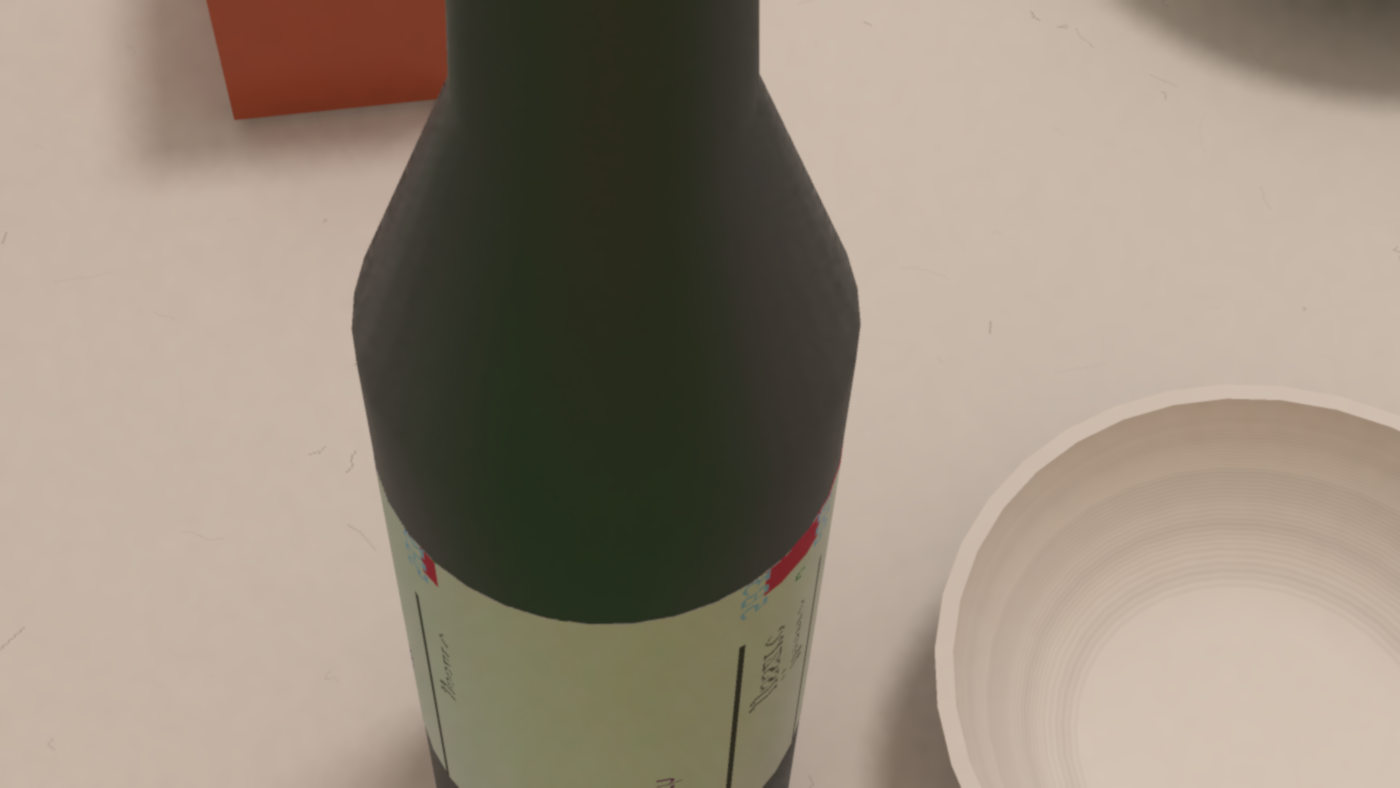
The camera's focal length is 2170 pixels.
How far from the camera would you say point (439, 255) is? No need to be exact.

about 23 cm

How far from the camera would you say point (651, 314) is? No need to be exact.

about 22 cm

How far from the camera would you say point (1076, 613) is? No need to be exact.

about 38 cm

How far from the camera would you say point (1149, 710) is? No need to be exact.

about 38 cm

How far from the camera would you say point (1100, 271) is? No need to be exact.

about 43 cm

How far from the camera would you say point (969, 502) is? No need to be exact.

about 40 cm

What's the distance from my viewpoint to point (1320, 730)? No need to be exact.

about 38 cm

